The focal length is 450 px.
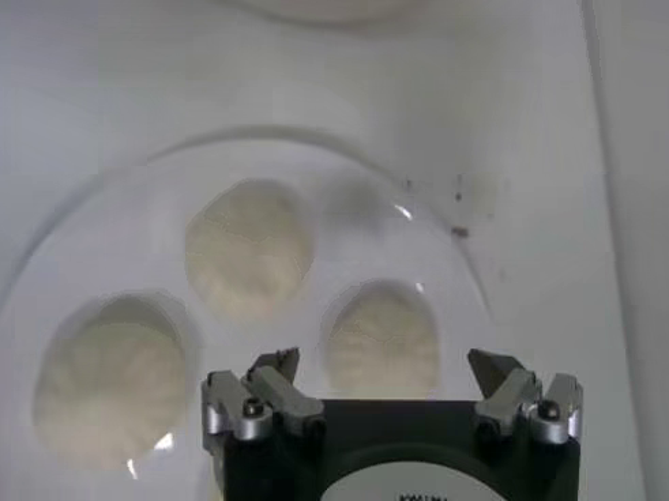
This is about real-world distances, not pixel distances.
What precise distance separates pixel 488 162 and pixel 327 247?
0.159 metres

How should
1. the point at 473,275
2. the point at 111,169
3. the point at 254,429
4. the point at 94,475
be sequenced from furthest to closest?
the point at 473,275 > the point at 111,169 > the point at 94,475 > the point at 254,429

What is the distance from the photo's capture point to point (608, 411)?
35.6cm

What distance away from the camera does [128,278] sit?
295 millimetres

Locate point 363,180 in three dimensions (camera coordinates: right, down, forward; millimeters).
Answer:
(22, -52, 329)

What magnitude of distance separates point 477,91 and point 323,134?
145mm

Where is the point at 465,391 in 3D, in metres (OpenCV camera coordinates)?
(0.099, 0.107, 0.331)

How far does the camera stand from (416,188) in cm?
35.3

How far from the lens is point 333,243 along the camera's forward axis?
32.7 cm

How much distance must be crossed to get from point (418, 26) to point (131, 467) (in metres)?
0.393

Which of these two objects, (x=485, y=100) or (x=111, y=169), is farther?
(x=485, y=100)

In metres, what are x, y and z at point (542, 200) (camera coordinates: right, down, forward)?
(0.181, -0.043, 0.375)

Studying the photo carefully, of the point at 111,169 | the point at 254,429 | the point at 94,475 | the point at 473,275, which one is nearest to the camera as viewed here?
the point at 254,429

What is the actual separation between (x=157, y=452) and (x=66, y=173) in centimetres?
19.1

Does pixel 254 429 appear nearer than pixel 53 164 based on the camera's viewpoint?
Yes

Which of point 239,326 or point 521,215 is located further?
point 521,215

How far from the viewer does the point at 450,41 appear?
1.251 ft

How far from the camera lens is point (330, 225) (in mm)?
327

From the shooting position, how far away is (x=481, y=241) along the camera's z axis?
357 mm

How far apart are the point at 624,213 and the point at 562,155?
8.0cm

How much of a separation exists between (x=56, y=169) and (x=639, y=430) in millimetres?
492

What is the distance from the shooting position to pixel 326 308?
32.1 centimetres

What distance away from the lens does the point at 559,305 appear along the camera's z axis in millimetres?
363
